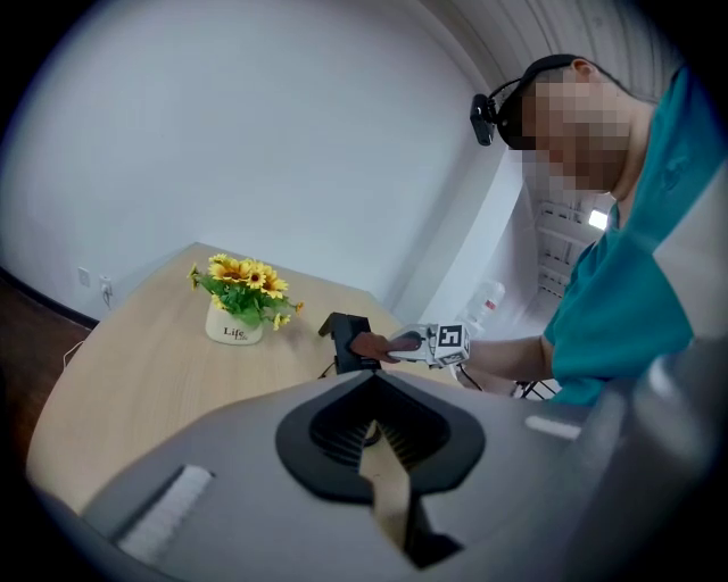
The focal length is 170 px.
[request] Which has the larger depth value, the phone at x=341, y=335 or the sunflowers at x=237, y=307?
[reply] It would be the phone.
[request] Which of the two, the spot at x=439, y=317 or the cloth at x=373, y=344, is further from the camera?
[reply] I think the spot at x=439, y=317.
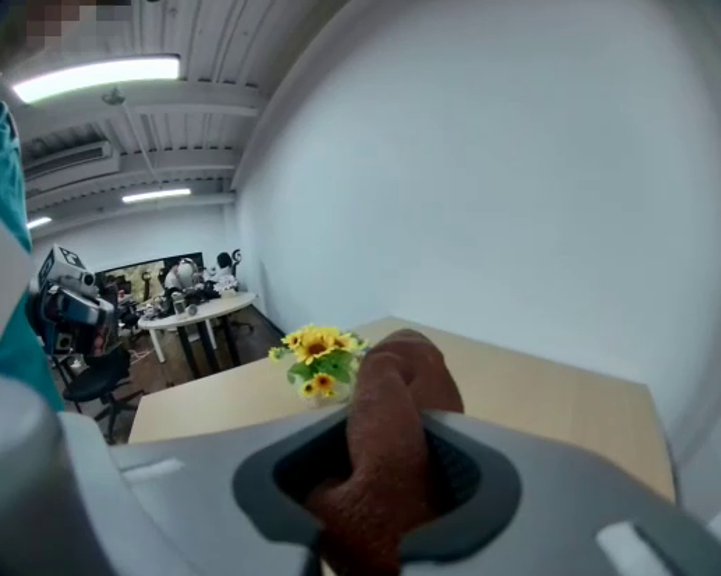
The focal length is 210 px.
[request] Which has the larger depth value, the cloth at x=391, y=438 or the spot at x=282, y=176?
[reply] It would be the spot at x=282, y=176.
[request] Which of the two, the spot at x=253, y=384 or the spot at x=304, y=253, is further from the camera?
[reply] I think the spot at x=304, y=253.
